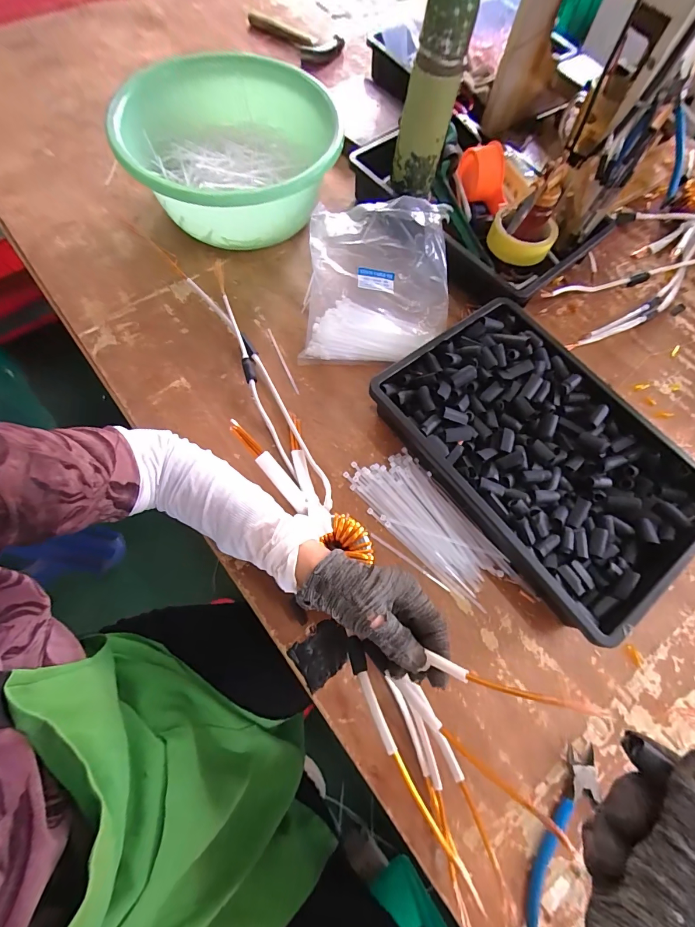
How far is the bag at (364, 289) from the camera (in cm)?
52.5
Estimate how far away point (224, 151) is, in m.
0.492
